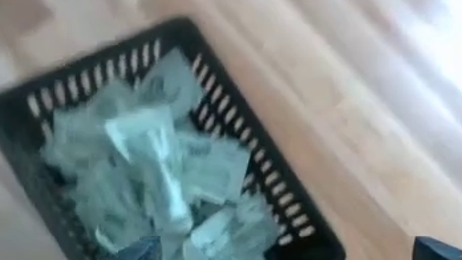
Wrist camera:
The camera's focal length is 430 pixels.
- Is the tray near (300, 251) found on the right side of the jaws from the camera's view?
= Yep
- Project the fingertip-to-tray near (300, 251) vector onto the approach axis: how long is it, in mm? Just the number.
= 114
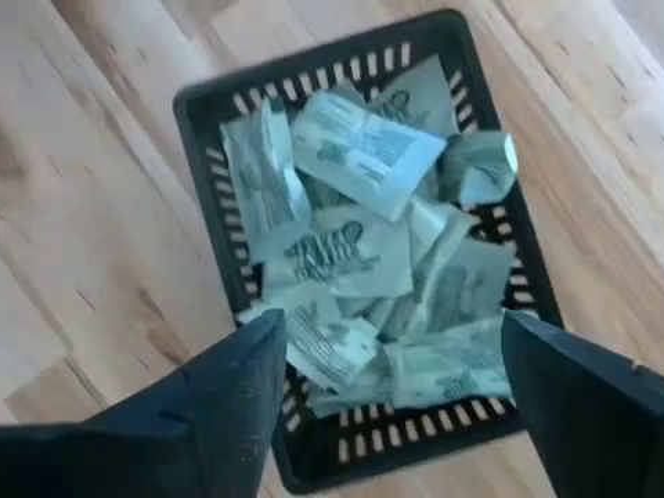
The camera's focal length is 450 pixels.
- Is the black tray near (206, 103) found on the right side of the jaws from the camera's view?
= Nope
- Project the fingertip-to-black tray near (206, 103) vector onto the approach axis: how long is it, in mm? Just the number.
= 83
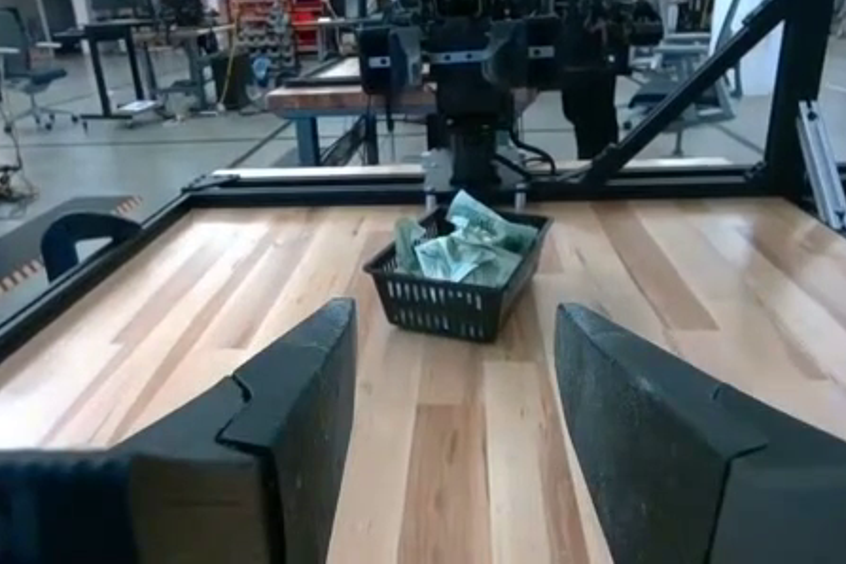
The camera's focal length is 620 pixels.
- Project the fingertip-to-bin near (453, 303) vector onto the approach axis: how long is it, in mm? Just the number.
= 302
